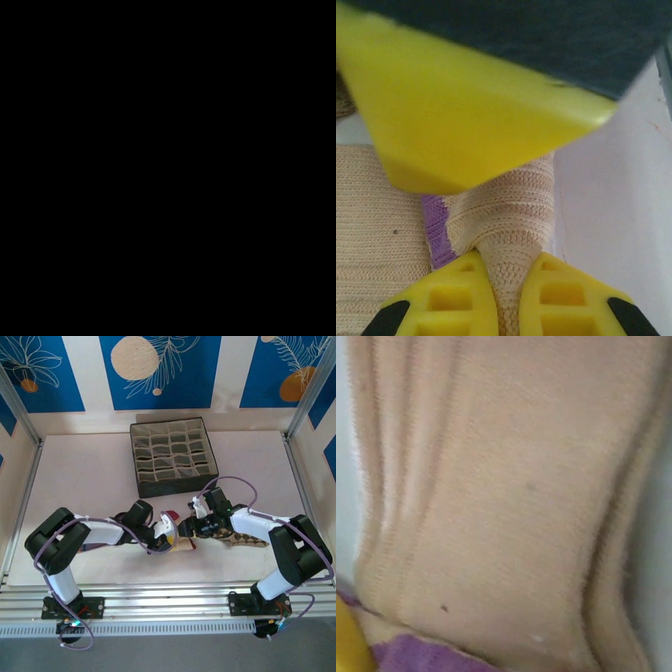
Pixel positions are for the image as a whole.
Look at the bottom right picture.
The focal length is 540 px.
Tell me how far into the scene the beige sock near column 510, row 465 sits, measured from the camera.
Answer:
Roughly 0.118 metres from the viewpoint.
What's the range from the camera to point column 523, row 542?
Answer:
About 0.114 metres from the camera.
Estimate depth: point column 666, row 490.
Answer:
About 0.109 metres from the camera.
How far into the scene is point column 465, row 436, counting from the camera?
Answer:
Roughly 0.123 metres from the viewpoint.
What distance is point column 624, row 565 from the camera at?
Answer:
That's 0.113 metres.
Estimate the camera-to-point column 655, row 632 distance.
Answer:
That's 0.113 metres.
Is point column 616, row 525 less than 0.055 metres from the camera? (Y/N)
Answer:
N
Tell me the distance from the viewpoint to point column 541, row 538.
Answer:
0.112 metres or so.
